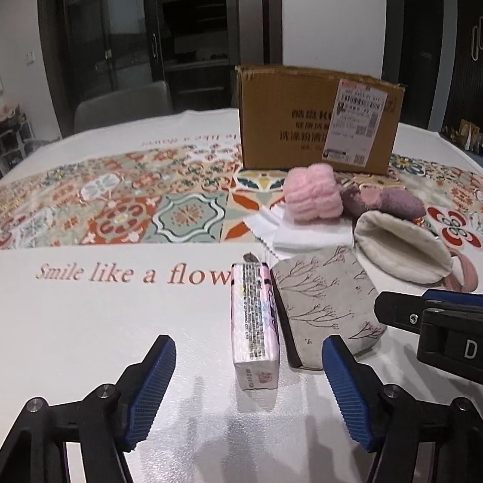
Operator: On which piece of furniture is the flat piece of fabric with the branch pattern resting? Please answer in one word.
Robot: Table
Operator: how wide would u say the pink tissue pack located at 254,318 is
Robot: About 2.6 cm.
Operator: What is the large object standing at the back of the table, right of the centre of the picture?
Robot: It is a brown cardboard box with a white label.
Operator: Okay, the open cardboard box located at 316,125 versus the pink tissue pack located at 254,318: which one's closer to the camera?
Robot: The pink tissue pack.
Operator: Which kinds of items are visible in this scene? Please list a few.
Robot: Cardboard box, tissue pack, fabric items, table, chair
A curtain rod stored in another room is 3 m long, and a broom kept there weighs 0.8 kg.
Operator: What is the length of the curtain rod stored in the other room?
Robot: The curtain rod is 3 m long.
Operator: How far is the patterned tile runner located at 101,207 from where the picture was taken?
Robot: About 33.2 cm.
